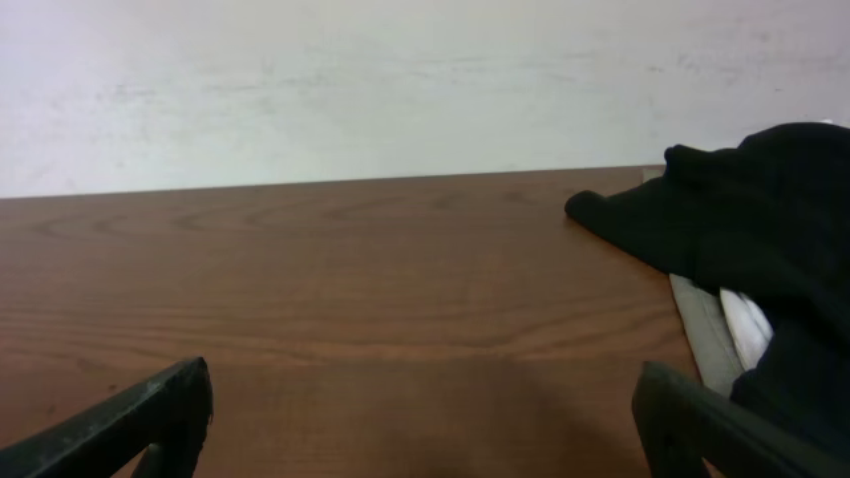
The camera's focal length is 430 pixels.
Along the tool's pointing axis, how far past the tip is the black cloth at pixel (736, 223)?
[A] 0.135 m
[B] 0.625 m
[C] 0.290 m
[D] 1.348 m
[C]

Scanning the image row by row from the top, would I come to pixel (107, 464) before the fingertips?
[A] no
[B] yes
[A]

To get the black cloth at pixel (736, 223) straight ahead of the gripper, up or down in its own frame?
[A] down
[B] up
[A]

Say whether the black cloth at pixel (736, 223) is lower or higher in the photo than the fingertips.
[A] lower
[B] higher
[B]

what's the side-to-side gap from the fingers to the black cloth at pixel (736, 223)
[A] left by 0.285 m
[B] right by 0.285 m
[B]

